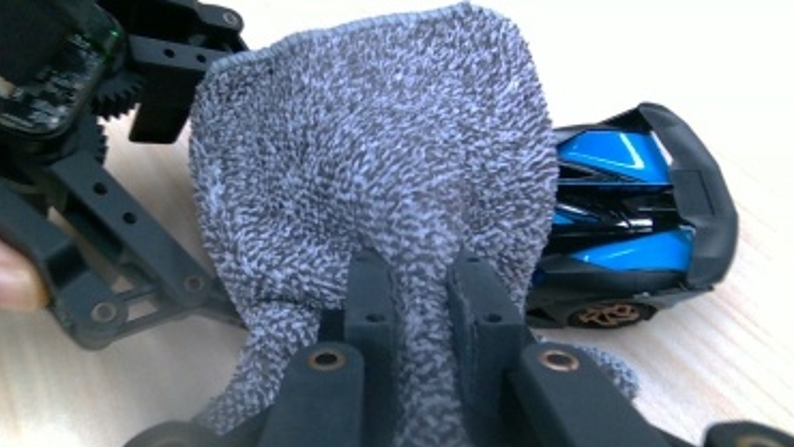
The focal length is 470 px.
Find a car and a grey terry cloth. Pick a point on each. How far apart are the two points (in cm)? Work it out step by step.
Car: pixel (640, 250), depth: about 13.3 cm
Grey terry cloth: pixel (372, 145), depth: about 10.8 cm
Gap in the image plane: about 8.0 cm
Depth gap = 13.3 - 10.8 = 2.5 cm
Total distance = sqrt(gap in the image plane^2 + depth gap^2) = sqrt(8.0^2 + 2.5^2) = 8.4 cm
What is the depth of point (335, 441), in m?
0.055
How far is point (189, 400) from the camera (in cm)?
15.4
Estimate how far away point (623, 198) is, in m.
0.141
